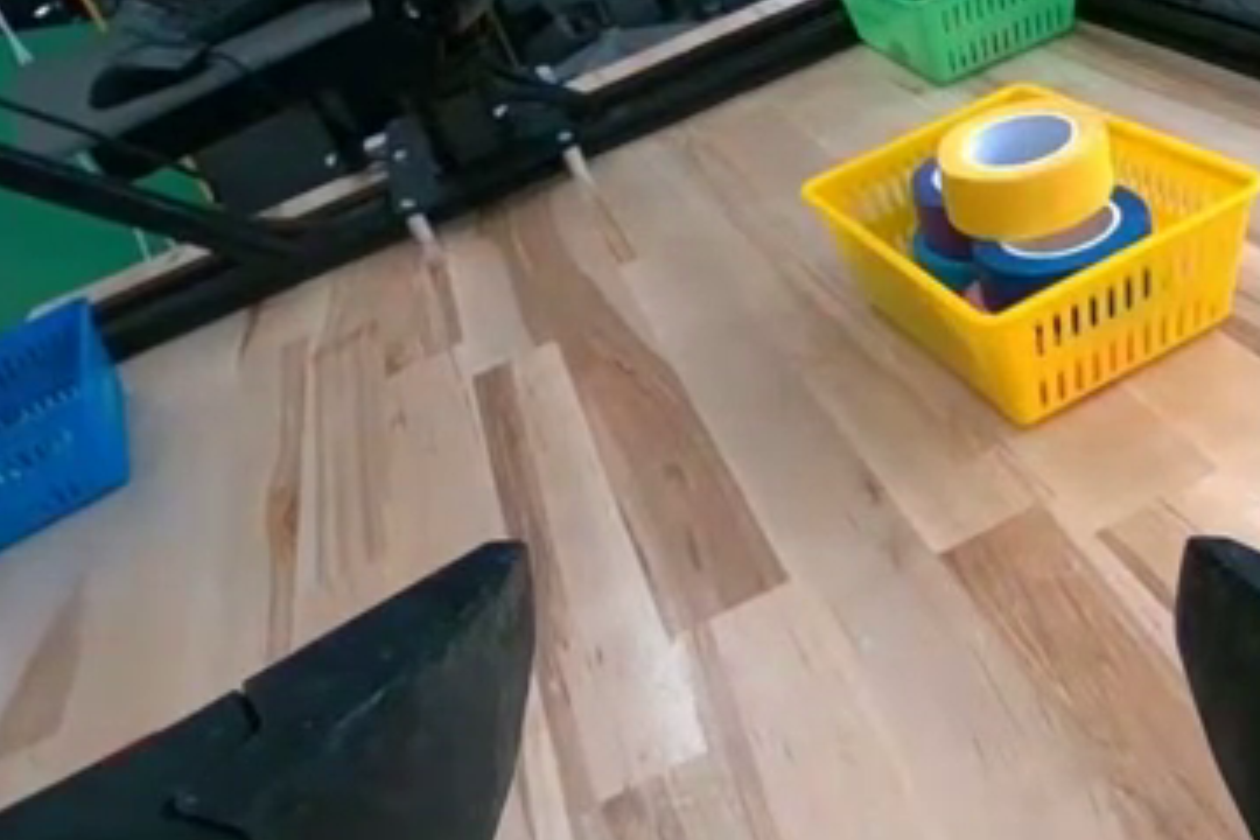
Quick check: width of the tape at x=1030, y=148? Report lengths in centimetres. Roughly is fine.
around 6 centimetres
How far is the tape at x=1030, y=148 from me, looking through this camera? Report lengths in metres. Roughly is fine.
around 0.41 metres
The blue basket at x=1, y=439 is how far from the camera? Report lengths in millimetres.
around 538 millimetres
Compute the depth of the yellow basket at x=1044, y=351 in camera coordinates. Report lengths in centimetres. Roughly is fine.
around 37 centimetres
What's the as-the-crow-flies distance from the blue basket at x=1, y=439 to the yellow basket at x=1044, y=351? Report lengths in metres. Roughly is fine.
around 0.49 metres
